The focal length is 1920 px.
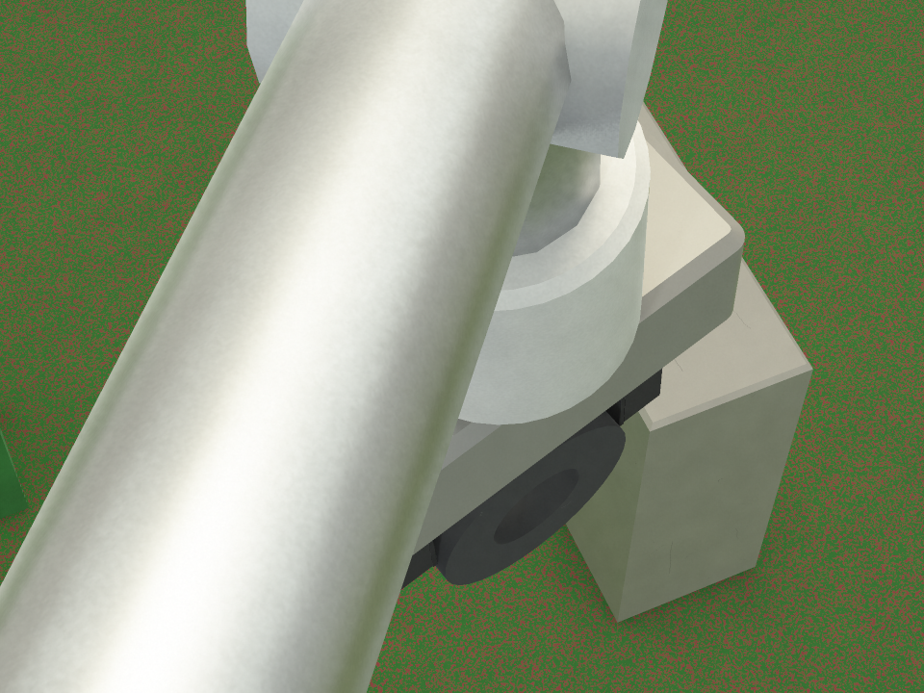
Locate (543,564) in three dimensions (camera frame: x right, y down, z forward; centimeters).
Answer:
(7.1, 18.9, 166.7)

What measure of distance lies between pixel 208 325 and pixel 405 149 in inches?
1.69

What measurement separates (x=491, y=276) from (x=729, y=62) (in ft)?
5.755

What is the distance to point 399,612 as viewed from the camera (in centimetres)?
164.1

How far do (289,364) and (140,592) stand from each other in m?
0.038

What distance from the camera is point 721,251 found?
18.19 inches

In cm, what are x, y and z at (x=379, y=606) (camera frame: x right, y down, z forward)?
(-1.0, 3.2, 23.3)

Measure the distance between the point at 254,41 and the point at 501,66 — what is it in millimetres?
56

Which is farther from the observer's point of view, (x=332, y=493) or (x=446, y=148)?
(x=446, y=148)

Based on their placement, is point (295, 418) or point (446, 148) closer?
point (295, 418)

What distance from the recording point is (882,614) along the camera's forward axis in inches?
64.65

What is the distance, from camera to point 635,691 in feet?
5.258

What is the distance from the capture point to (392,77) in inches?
10.86

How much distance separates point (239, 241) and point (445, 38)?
52 mm

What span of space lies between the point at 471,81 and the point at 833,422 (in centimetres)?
150.7

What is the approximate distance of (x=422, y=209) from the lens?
26.2 cm

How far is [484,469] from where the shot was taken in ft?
1.516

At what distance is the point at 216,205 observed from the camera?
0.867 feet

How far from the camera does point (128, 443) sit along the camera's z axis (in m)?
0.229

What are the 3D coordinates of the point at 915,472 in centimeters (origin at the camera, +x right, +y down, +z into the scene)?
(40.6, 11.2, 171.9)
